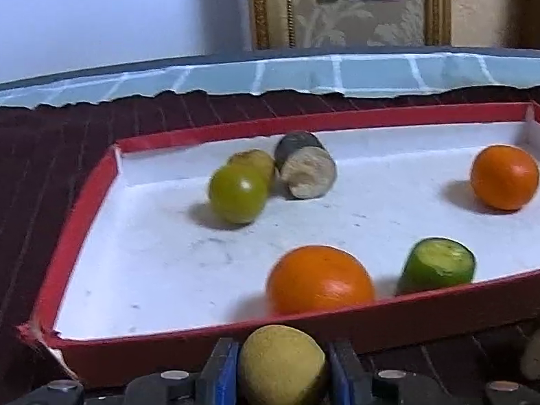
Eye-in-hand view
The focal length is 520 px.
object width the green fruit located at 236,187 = 32 millimetres.
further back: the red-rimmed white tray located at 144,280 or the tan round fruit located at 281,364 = The red-rimmed white tray.
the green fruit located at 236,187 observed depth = 276 millimetres.
